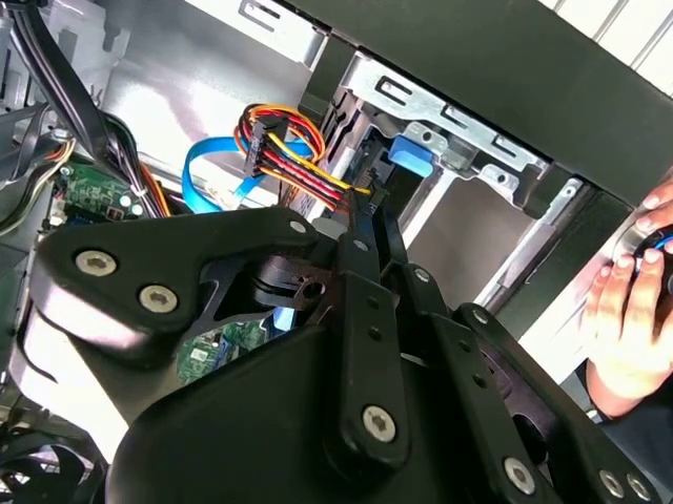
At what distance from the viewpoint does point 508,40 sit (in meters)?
0.125

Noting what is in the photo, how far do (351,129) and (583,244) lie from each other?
10.5cm

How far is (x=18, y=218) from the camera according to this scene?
0.295 m

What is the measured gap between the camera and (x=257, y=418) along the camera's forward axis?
67mm

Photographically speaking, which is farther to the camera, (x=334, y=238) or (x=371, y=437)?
(x=334, y=238)

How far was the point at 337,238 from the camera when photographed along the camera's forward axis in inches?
5.05

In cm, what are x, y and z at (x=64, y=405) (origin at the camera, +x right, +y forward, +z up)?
(-4.9, 7.5, -2.9)

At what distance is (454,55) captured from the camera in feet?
0.412

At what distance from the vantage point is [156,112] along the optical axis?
0.290 meters

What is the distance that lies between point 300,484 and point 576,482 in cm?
5.9

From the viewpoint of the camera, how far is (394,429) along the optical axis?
0.222 feet

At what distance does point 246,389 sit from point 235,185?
0.216 m

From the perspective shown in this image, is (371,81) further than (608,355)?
No

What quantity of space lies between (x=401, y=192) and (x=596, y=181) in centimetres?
7.0

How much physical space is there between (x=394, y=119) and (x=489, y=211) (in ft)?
0.321

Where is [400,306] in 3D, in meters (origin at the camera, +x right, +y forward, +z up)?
(0.019, 0.121, -0.017)

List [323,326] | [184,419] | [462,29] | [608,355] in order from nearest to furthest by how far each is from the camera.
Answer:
[184,419], [323,326], [462,29], [608,355]

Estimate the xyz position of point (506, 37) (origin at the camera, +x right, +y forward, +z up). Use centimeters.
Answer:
(5.2, 12.4, 6.4)

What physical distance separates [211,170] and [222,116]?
0.162 ft

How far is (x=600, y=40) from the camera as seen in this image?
29.2cm

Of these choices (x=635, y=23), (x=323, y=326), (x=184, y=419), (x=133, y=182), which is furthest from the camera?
(x=635, y=23)

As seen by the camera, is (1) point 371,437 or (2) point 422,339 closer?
(1) point 371,437

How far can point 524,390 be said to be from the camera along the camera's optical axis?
102 mm
